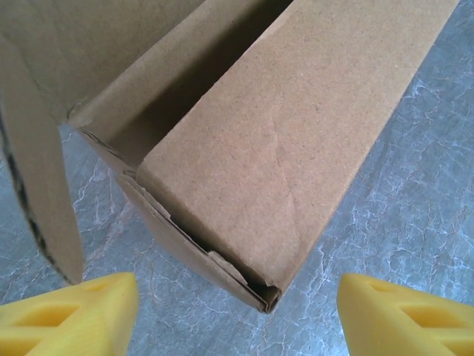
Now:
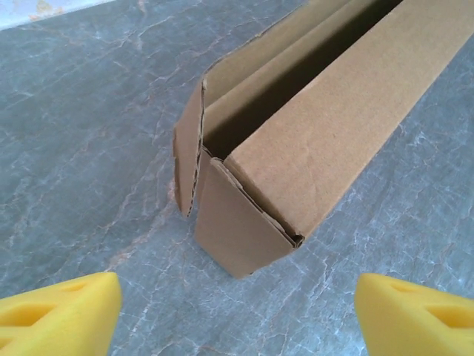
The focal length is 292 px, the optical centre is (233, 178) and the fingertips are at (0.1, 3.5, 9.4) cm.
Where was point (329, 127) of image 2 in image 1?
[308, 94]
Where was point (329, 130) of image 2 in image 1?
[309, 100]
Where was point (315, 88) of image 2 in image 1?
[281, 33]
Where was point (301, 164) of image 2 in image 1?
[266, 163]
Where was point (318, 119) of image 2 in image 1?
[288, 82]
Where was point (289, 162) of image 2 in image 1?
[245, 162]
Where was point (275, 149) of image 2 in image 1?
[220, 143]
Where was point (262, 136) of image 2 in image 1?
[197, 124]
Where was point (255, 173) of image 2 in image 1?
[188, 191]
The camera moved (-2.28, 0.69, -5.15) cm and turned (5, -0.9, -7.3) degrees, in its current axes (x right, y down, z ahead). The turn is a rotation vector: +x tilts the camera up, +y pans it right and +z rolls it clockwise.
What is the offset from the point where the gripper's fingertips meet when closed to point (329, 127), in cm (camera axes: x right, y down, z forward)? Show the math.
Same point in image 1: (308, 94)
Lens distortion: small
With the camera's turn undone = (308, 94) rotated by (-5, 0.9, 7.3) degrees = (320, 131)
Parallax in x = 320 − 329 = -9 px, too small to triangulate
Estimated depth ≈ 14.4 cm
Right of the camera = (x − centre x) × depth ÷ focal length = (329 − 233) × 14.4 ÷ 292 = 4.7 cm
Down from the camera = (y − centre y) × depth ÷ focal length = (127 − 178) × 14.4 ÷ 292 = -2.5 cm
From the fingertips = (right, down, depth) − fingertips = (4.7, -2.5, 14.4) − (0.1, 3.5, 9.4) = (4.6, -6.0, 5.0) cm
If I closed now, would that point be between the fingertips? no
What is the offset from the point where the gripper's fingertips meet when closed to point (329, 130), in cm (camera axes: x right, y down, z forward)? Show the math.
Same point in image 1: (309, 100)
Lens distortion: small
With the camera's turn undone = (309, 100) rotated by (-5, 0.9, 7.3) degrees = (320, 137)
Parallax in x = 320 − 329 = -9 px, too small to triangulate
Estimated depth ≈ 14.3 cm
Right of the camera = (x − centre x) × depth ÷ focal length = (329 − 233) × 14.3 ÷ 292 = 4.7 cm
Down from the camera = (y − centre y) × depth ÷ focal length = (130 − 178) × 14.3 ÷ 292 = -2.4 cm
From the fingertips = (right, down, depth) − fingertips = (4.7, -2.4, 14.3) − (0.1, 3.5, 9.4) = (4.6, -5.9, 4.9) cm
If I closed now, would that point be between the fingertips? no
